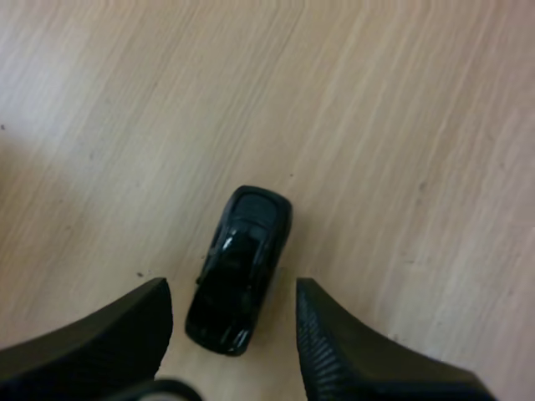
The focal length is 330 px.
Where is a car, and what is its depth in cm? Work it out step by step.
Pixel: (242, 268)
Edges: (209, 350), (267, 190)
Apparent size = √((267 - 209)² + (350 - 190)²) = 170 px
Actual size ≈ 6.7 cm
Depth = focal length · actual size / apparent size = 330 · 6.7 / 170 = 13.0 cm
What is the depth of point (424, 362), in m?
0.067
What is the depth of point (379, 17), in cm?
15.5
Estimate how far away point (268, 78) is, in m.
0.156
